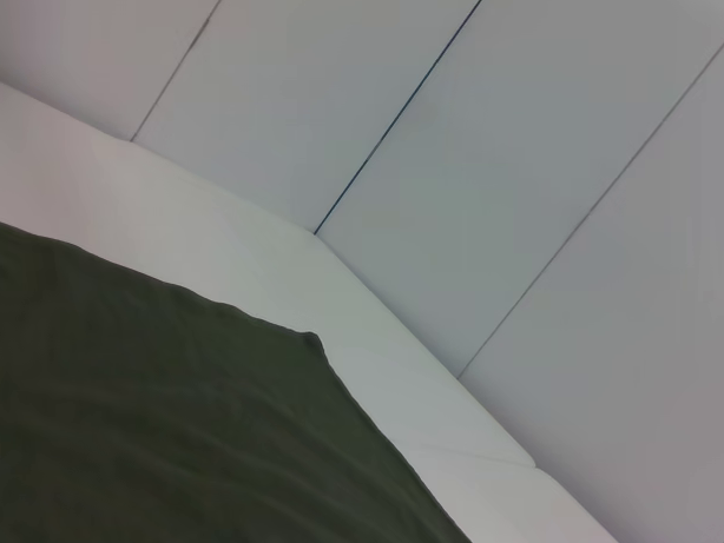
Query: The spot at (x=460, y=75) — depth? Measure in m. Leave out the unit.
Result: 1.204
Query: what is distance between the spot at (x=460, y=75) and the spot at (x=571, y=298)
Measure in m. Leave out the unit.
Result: 0.434
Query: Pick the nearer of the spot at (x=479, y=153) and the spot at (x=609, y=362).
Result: spot at (x=609, y=362)
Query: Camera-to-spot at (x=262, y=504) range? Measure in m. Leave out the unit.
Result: 0.420
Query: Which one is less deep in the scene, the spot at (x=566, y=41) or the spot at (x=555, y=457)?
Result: spot at (x=555, y=457)
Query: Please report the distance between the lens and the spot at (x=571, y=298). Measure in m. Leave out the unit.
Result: 1.005
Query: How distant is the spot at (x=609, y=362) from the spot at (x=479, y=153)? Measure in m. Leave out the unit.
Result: 0.390
